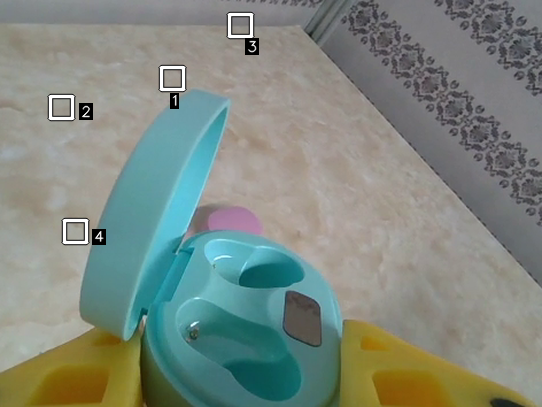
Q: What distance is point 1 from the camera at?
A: Around 53.8 cm
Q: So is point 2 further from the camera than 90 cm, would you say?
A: No
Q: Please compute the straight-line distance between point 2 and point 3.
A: Around 41.5 cm
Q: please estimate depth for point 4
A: Around 35.1 cm
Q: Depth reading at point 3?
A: Around 74.4 cm
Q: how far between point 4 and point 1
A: Around 25.8 cm
